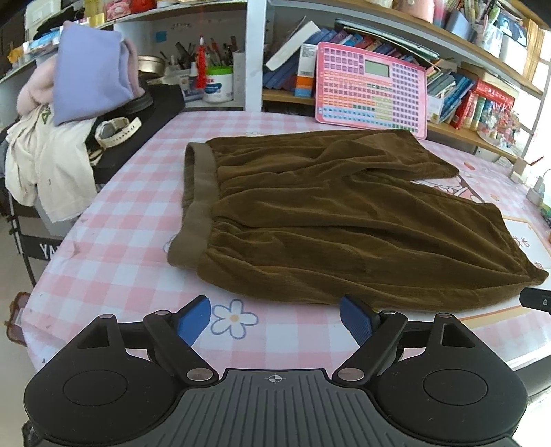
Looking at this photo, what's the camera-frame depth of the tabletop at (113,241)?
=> 250 mm
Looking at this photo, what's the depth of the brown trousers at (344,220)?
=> 263 mm
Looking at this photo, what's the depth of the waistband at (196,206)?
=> 267 mm
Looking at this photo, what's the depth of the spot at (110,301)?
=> 198 mm
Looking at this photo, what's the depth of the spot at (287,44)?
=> 455 mm
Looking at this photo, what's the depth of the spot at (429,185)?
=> 387 mm
